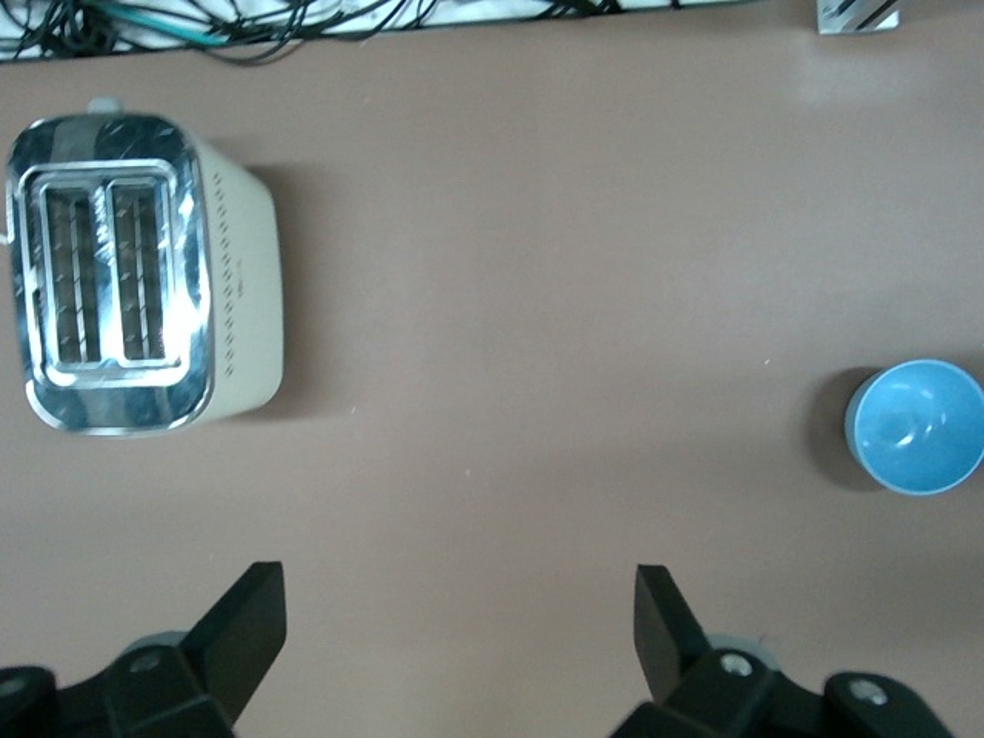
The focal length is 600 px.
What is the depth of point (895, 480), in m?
0.594
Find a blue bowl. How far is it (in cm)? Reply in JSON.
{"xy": [914, 423], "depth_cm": 61.6}
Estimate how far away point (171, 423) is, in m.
0.471
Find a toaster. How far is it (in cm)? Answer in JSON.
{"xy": [145, 252], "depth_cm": 48.7}
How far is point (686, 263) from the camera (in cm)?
62.5
